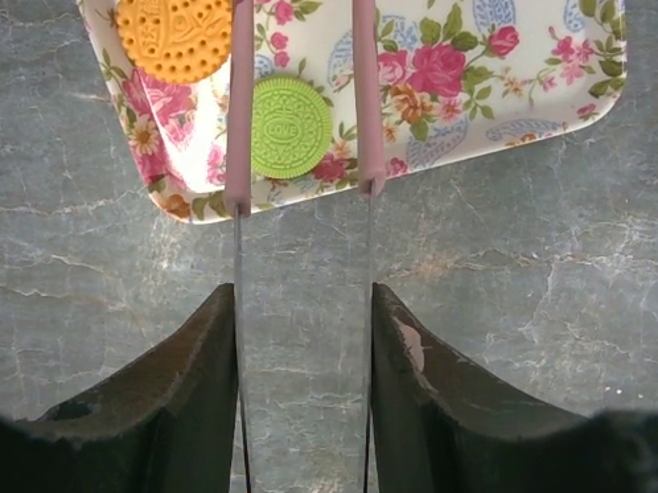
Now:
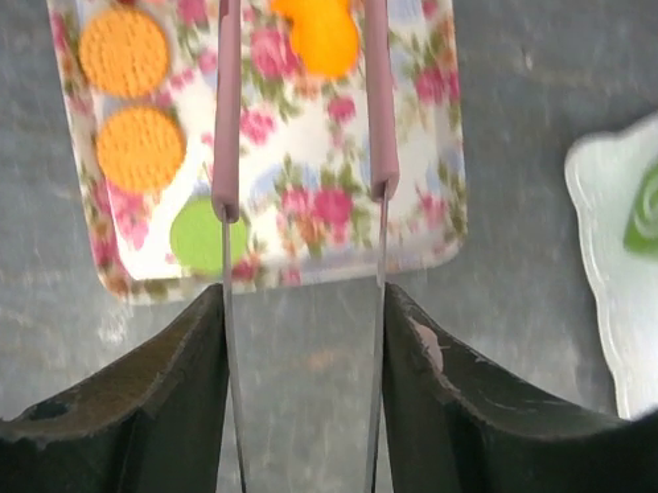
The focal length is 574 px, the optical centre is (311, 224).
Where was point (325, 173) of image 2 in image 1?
[426, 23]
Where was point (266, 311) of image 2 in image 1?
[362, 213]
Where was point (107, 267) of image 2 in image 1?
[158, 183]
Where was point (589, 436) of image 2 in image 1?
on the gripper
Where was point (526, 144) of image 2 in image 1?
out of view
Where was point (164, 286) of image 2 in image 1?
hidden
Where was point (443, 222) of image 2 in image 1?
[588, 71]
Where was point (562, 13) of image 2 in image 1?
out of view
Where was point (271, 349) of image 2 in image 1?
[373, 260]
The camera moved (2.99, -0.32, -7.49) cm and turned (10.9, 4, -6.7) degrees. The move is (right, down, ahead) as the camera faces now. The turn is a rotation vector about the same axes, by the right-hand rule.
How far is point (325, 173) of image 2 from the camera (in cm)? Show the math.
Match in image 1: (426, 23)
Lens distortion: small
Corrected for the turn = (426, 23) rotated by (-10.9, -4, 6.7) degrees = (396, 152)
Parallax in x = 396 - 325 = 71 px
Pixels from centre = 396 - 311 = 85 px
Depth = (focal length * move right - pixels from centre * move ahead) / parallax = (574 * 2.99 - 85 * (-7.49)) / 71 = (1716.26 - (-636.65)) / 71 = 2352.91 / 71 = 33.1 cm
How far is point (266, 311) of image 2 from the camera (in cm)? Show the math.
Match in image 1: (362, 213)
Lens distortion: small
Corrected for the turn = (362, 213) rotated by (-10.9, -4, 6.7) degrees = (317, 327)
Parallax in x = 317 - 266 = 51 px
Pixels from centre = 317 - 311 = 6 px
Depth = (focal length * move right - pixels from centre * move ahead) / parallax = (574 * 2.99 - 6 * (-7.49)) / 51 = (1716.26 - (-44.94)) / 51 = 1761.2 / 51 = 34.5 cm
